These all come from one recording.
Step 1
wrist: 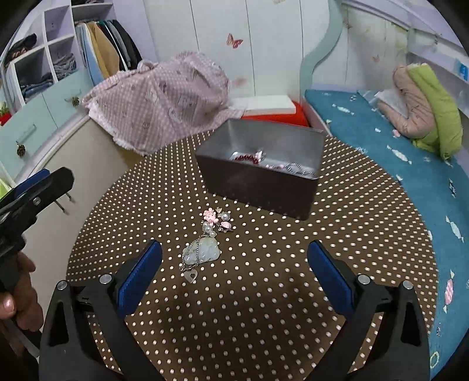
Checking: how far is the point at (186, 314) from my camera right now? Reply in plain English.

I'd say 14.5 centimeters.

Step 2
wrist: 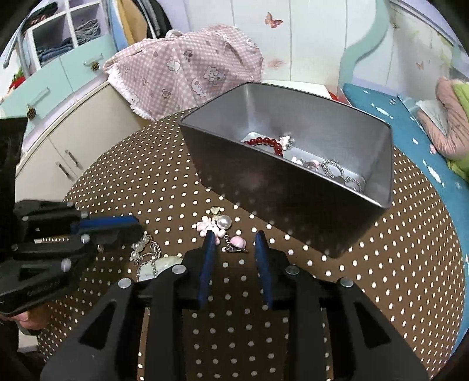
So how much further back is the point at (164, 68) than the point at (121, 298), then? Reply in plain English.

Approximately 51.9 centimeters.

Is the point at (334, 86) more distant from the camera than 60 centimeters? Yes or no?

Yes.

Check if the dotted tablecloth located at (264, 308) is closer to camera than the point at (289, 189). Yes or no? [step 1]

Yes.

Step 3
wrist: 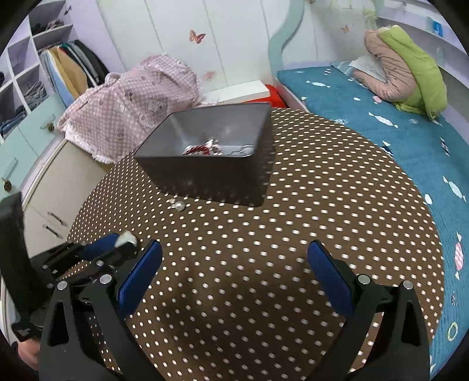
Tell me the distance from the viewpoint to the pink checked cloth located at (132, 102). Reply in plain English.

About 64.2 centimeters.

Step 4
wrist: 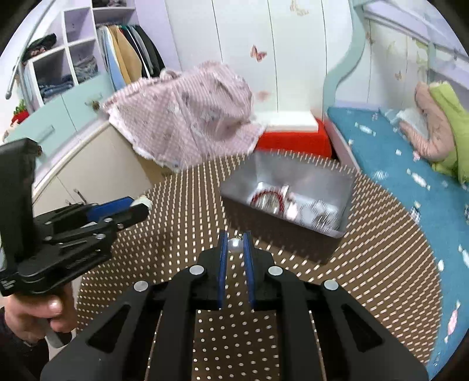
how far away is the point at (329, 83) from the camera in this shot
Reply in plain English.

104.9 centimeters, roughly.

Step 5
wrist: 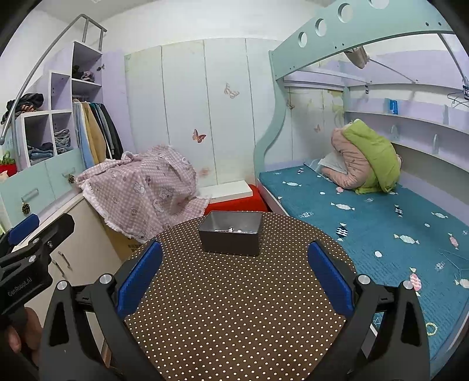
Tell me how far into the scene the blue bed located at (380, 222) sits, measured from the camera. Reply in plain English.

Roughly 78.0 centimeters from the viewpoint.

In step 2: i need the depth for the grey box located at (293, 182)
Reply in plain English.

8.7 centimeters, roughly.

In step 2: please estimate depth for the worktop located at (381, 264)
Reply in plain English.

Roughly 9.7 centimeters.

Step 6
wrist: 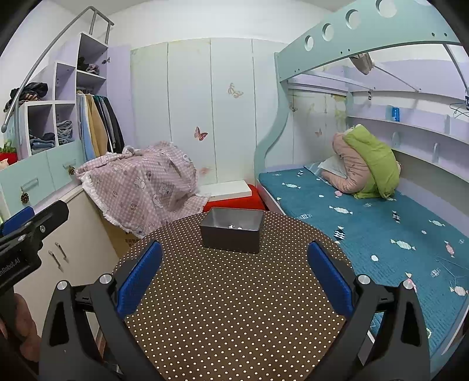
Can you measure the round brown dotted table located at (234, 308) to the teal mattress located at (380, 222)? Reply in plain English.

Best guess: 106.3 centimeters.

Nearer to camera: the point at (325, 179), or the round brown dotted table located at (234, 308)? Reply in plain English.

The round brown dotted table located at (234, 308).

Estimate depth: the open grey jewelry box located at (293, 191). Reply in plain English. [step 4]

Somewhere near 26.0 centimeters.

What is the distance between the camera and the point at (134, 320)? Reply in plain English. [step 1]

13.8 centimeters or so.

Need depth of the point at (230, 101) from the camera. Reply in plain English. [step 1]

Approximately 116.6 centimeters.

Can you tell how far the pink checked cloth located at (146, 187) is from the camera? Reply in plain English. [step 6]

That's 90.0 centimeters.

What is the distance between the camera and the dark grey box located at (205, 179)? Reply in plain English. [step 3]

Estimated at 17.0 centimeters.

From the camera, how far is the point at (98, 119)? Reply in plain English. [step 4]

Approximately 74.7 centimeters.

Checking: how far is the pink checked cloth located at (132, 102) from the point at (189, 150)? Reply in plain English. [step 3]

Around 63.8 centimeters.

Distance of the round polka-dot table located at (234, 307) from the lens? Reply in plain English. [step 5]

27.7 centimeters from the camera.

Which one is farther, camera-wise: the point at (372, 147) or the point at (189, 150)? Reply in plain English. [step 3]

I think the point at (189, 150).

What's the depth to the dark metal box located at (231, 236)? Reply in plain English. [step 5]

Depth: 39.0 centimeters.

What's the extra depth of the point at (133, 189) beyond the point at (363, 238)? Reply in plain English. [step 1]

Around 11.4 centimeters deeper.

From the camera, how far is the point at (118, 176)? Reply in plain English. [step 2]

19.9 centimeters from the camera.

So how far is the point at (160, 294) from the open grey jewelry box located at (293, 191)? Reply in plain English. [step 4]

Estimated: 23.5 centimeters.

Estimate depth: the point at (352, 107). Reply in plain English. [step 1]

Roughly 97.3 centimeters.

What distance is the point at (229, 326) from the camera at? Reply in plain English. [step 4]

Its depth is about 15.1 centimeters.

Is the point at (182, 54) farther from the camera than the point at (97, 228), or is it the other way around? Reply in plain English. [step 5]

My answer is the point at (182, 54).

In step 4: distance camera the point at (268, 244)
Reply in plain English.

About 21.4 centimeters from the camera.

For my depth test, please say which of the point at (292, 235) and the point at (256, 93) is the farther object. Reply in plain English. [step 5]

It would be the point at (256, 93).

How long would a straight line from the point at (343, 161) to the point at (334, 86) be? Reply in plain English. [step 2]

They're about 133.6 centimeters apart.

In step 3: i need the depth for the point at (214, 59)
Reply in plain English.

It's roughly 109.5 centimeters from the lens.

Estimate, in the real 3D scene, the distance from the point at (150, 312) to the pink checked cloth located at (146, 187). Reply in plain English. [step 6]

Roughly 76.3 centimeters.

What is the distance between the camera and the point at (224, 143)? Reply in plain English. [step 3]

Estimated at 25.1 centimeters.

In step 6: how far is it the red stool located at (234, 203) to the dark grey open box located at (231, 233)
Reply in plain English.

108.2 centimeters or so.

